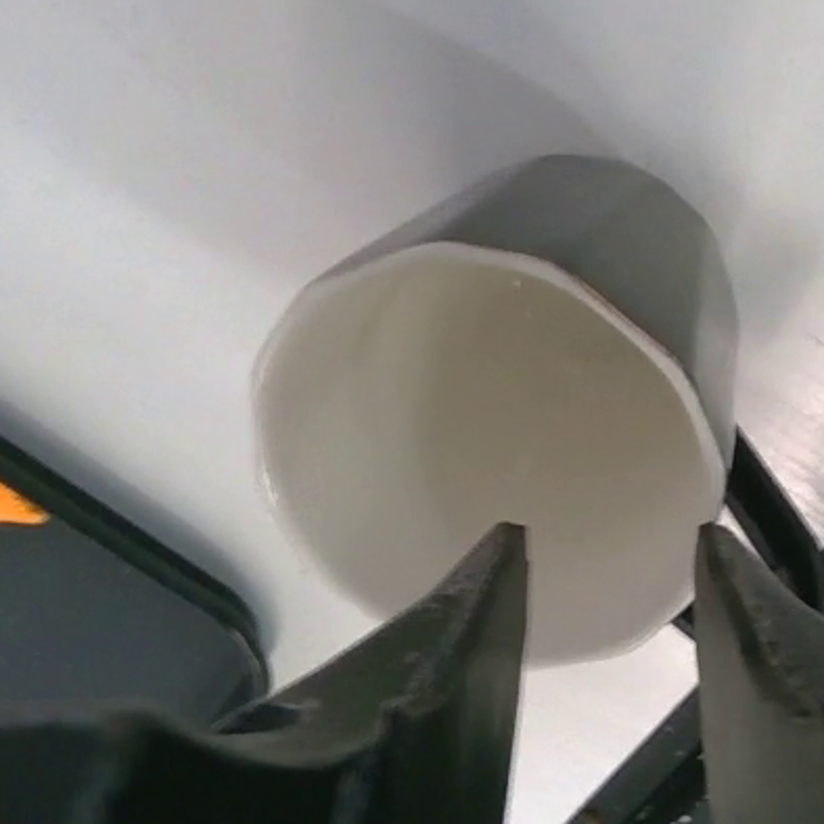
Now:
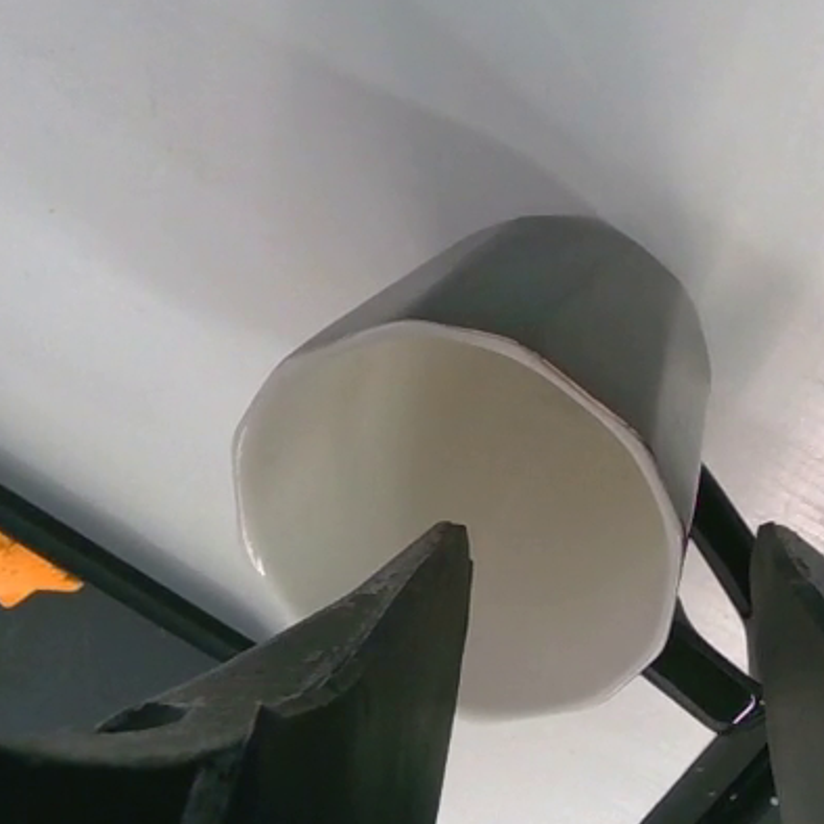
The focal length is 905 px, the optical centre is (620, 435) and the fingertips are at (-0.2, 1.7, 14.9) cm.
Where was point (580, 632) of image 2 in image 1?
[598, 578]
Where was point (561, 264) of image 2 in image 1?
[598, 193]
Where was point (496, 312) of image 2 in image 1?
[535, 236]
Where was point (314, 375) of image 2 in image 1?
[341, 296]
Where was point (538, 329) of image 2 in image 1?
[577, 255]
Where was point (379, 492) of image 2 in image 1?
[397, 425]
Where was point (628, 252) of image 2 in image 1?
[659, 187]
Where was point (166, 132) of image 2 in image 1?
[156, 44]
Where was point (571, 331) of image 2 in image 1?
[610, 260]
